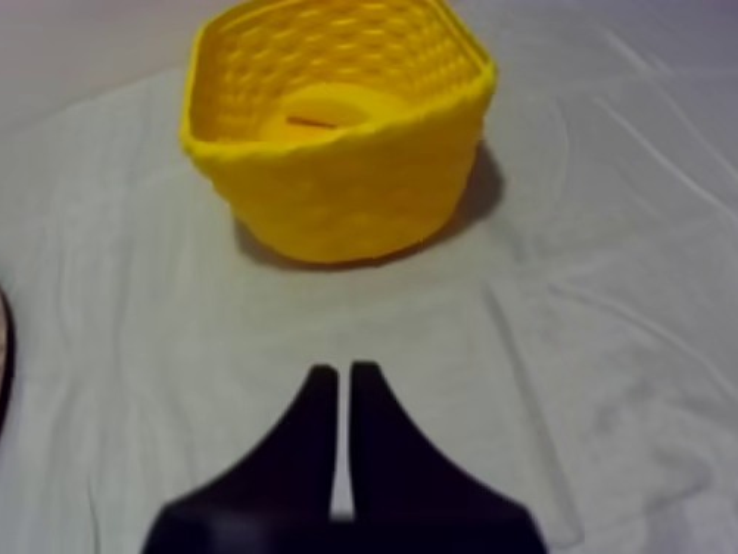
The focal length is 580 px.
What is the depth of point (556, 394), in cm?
28.3
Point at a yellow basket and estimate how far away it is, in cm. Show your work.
Position in the image: (348, 184)
Endpoints: (181, 132), (480, 132)
Size in pixels = 480 - 181 = 299 px
Real size ≈ 16.3 cm
Distance = focal length * real size / size in pixels = 580 * 16.3 / 299 = 31.6 cm
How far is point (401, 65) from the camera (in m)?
0.448
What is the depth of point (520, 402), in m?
0.282
